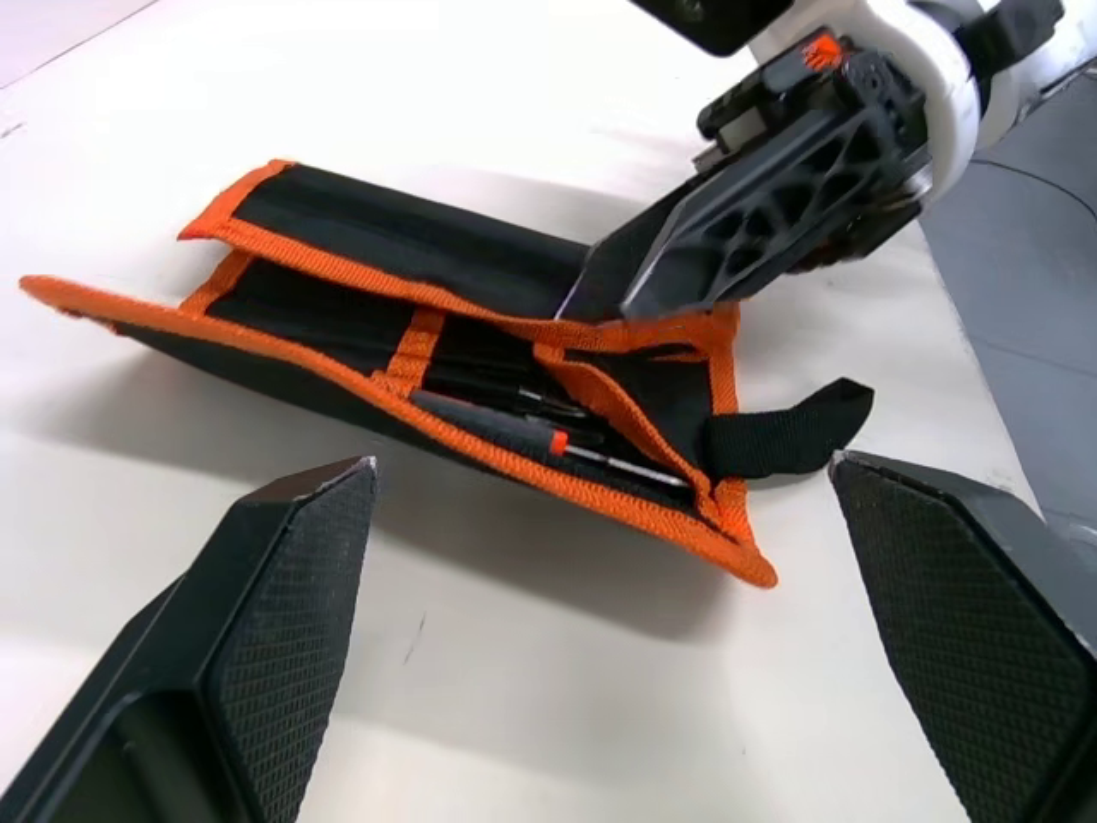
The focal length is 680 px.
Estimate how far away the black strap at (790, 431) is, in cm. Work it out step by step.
Physical span ≈ 1.9 cm
Edge pixels: (784, 409), (802, 472)
Apparent span = √((802 − 784)² + (472 − 409)²) = 66 px
Depth = focal length × physical span ÷ apparent span = 680 × 1.9 ÷ 66 = 19.6 cm
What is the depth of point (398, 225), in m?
0.219
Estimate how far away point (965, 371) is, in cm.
23.9
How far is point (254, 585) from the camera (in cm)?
6.4
